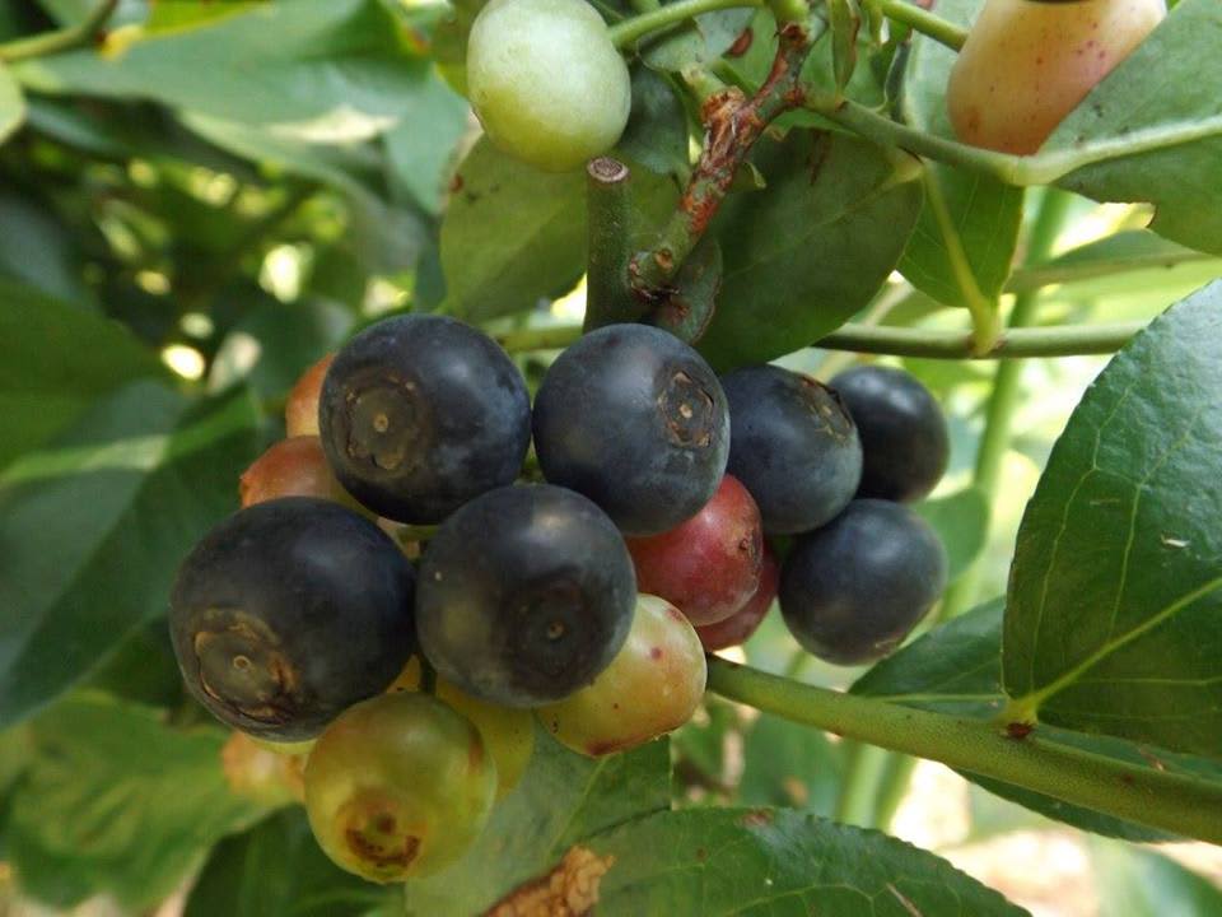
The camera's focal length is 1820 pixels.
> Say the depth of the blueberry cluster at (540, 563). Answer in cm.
11.3 centimetres.
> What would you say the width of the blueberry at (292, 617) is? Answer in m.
0.016 metres.
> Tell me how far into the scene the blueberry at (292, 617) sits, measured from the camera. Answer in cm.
11.5 centimetres.
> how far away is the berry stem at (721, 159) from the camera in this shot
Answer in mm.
125 millimetres.
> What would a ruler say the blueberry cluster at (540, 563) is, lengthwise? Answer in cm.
5.3 centimetres.
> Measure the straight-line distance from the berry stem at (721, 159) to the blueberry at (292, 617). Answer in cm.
4.3 centimetres.
